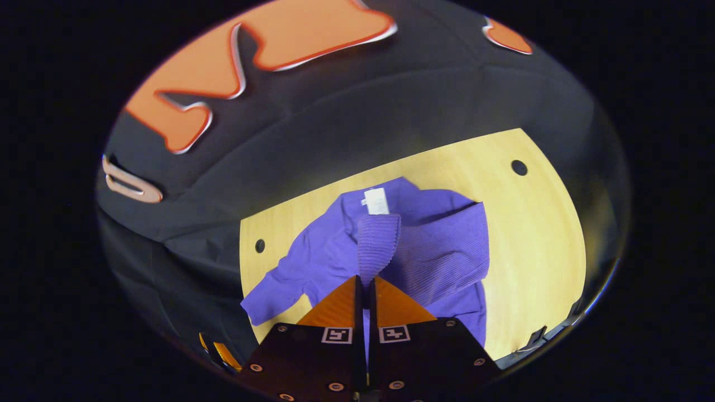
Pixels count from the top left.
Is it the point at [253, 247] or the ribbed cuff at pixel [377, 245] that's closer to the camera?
the ribbed cuff at pixel [377, 245]
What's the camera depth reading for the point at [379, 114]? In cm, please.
27.1 centimeters
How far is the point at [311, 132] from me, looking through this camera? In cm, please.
27.7 centimeters
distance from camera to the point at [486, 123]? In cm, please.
34.2 centimeters
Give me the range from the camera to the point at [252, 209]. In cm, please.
52.5 centimeters
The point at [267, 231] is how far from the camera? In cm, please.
54.6 centimeters
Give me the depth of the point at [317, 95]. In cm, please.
19.8 centimeters
